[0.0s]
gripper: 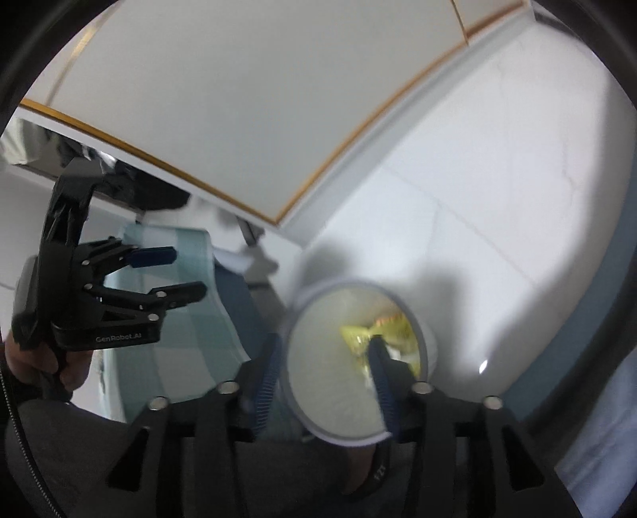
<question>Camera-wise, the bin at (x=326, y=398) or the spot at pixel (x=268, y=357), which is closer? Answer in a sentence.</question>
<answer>The closer one is the spot at pixel (x=268, y=357).</answer>
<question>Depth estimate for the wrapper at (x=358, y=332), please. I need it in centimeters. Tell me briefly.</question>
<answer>Somewhere near 43.6 cm.</answer>
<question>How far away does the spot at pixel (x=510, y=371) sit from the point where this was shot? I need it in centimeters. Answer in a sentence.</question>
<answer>I'd say 32.1 cm.</answer>
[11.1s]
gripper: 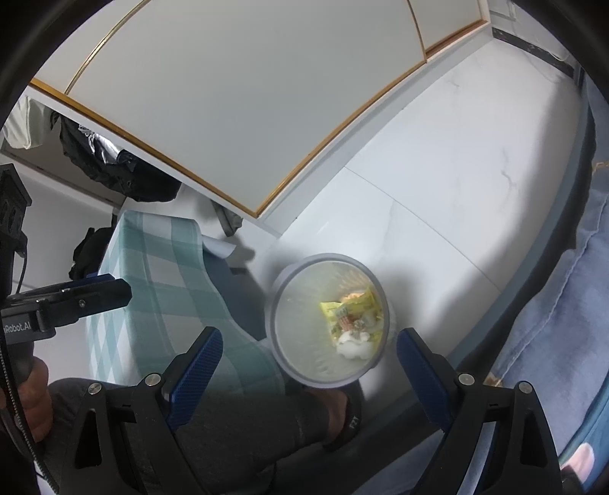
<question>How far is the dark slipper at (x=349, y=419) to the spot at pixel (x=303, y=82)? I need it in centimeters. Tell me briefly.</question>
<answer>roughly 70.2 cm</answer>
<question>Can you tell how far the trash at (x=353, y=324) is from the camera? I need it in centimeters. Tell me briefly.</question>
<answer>Depth: 48.5 cm.</answer>
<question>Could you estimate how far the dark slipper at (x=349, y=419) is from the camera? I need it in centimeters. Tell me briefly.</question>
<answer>Roughly 37.2 cm.</answer>
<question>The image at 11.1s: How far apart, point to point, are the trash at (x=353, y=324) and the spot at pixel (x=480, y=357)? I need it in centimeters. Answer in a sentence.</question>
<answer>That's roughly 29.7 cm.</answer>
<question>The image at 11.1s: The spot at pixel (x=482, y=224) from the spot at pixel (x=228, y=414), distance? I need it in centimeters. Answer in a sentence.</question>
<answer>That's roughly 61.6 cm.</answer>
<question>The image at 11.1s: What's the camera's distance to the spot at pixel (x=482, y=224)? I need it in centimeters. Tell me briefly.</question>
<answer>Roughly 44.2 cm.</answer>
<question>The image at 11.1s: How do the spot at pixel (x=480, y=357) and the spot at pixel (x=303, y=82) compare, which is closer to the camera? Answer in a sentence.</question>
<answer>The spot at pixel (x=480, y=357) is closer to the camera.</answer>
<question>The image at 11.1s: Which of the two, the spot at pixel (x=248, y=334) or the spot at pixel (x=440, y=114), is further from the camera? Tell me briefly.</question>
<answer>Probably the spot at pixel (x=440, y=114).</answer>
